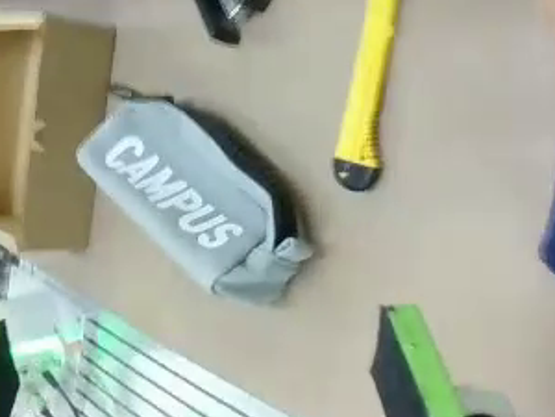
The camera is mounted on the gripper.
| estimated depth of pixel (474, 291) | 42.0 cm |
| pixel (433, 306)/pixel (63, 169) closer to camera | Pixel (433, 306) |
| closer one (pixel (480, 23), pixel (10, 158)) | Pixel (480, 23) |
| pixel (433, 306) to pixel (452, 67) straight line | 15.8 cm |
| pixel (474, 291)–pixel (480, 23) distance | 17.3 cm |
